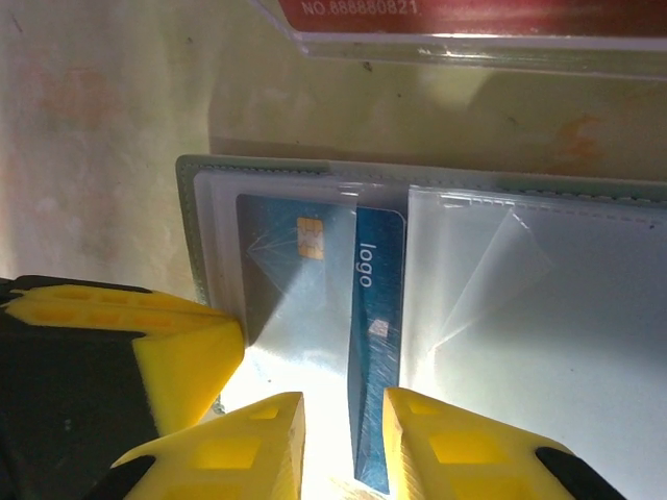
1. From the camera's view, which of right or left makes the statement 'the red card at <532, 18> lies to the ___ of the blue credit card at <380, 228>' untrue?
left
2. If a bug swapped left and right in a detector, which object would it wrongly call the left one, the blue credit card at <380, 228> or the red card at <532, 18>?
the red card
